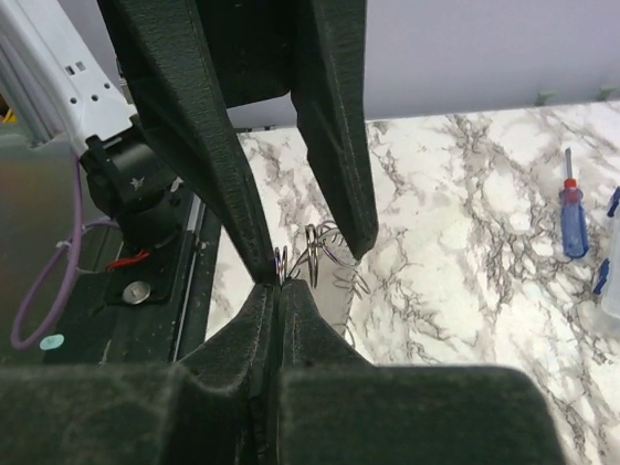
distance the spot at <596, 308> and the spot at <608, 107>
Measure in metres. About 0.408 meters
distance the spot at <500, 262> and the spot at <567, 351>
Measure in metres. About 0.111 meters
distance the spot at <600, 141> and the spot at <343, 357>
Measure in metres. About 0.671 meters
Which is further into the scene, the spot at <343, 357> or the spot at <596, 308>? The spot at <596, 308>
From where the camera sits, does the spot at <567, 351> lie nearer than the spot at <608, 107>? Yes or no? Yes
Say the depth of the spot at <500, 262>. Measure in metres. About 0.460 meters
